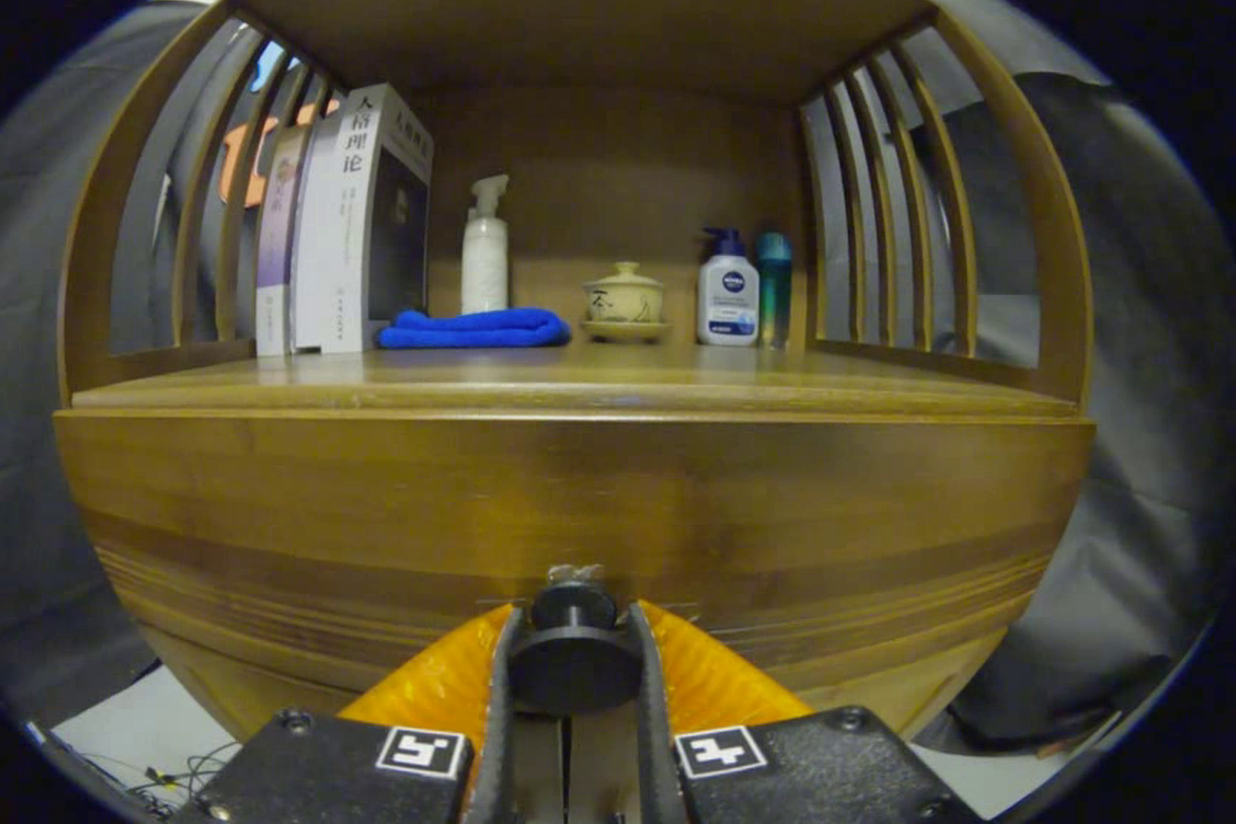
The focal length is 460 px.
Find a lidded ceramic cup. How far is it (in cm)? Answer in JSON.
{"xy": [624, 301], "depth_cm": 39.5}
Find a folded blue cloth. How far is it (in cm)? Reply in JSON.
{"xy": [473, 328], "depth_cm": 33.3}
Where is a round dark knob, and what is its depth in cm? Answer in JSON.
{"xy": [572, 649], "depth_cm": 10.2}
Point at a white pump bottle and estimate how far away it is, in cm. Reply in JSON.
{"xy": [727, 289], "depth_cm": 43.4}
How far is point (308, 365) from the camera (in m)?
0.21
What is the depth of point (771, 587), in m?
0.14
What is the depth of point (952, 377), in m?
0.22
